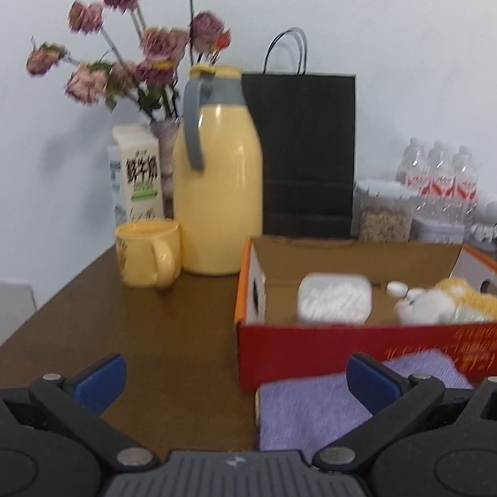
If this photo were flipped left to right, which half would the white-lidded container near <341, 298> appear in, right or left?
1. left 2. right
1

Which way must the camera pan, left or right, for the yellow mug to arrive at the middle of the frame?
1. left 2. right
1

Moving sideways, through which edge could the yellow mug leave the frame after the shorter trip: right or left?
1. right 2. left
2

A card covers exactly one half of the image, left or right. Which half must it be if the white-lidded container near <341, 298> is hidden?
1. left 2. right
2

